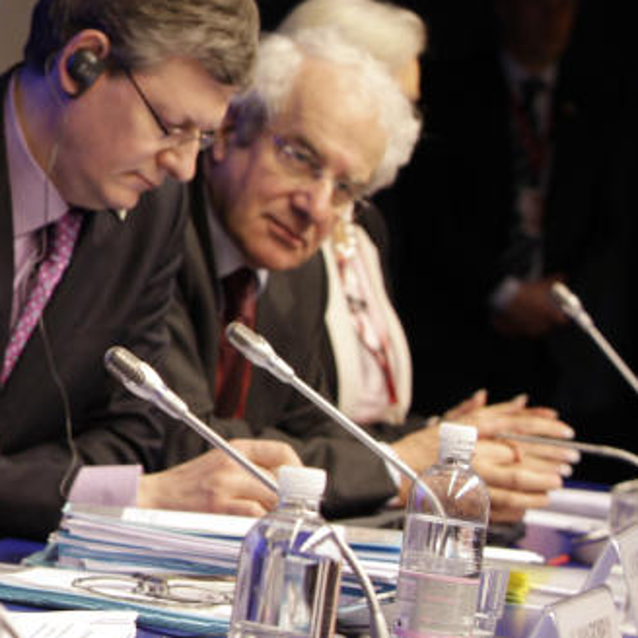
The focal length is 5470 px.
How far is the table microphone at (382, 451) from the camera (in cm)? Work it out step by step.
Opposite edges: (227, 325), (443, 509)
Actual size across the view ≈ 19.8 cm
Size in the image = √((443 − 227)² + (509 − 325)²) = 284 px
Distance = focal length × actual size ÷ size in the image = 5470 × 19.8 ÷ 284 = 381.4 cm
